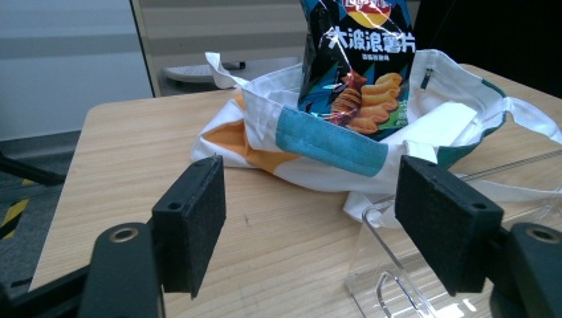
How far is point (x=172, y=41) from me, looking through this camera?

1.27 m

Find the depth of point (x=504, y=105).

0.31 m

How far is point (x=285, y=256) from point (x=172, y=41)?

1.29 m

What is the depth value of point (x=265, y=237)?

0.26 m

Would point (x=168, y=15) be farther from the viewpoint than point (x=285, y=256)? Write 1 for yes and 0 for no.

1

